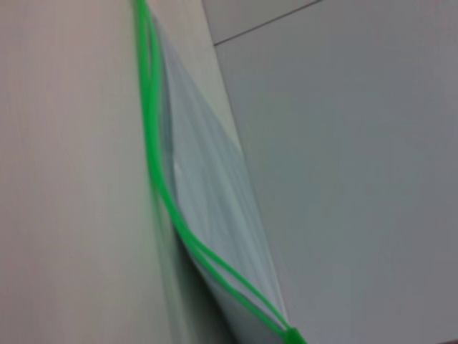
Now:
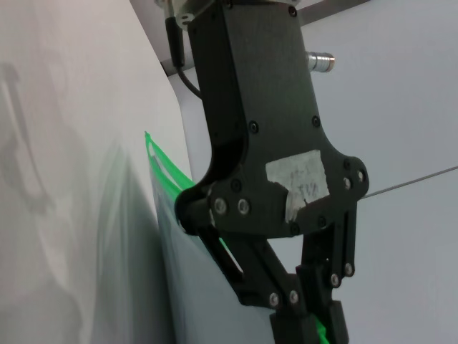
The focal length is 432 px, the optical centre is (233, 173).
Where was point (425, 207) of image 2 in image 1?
out of view
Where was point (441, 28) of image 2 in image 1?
out of view
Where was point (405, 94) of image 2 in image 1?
out of view
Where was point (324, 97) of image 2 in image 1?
out of view
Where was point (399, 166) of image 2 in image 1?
out of view
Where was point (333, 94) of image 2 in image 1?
out of view
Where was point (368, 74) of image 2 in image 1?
out of view
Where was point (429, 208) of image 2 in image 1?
out of view
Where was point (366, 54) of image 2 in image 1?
out of view
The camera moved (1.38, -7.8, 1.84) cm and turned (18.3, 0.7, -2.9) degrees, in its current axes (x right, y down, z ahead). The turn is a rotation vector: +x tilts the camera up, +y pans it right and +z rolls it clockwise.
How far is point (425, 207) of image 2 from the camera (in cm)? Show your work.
In image 1: out of view, so can't triangulate
Estimated depth ≈ 47.2 cm
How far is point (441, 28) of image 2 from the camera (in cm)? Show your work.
In image 1: out of view, so can't triangulate
Estimated depth ≈ 57.2 cm
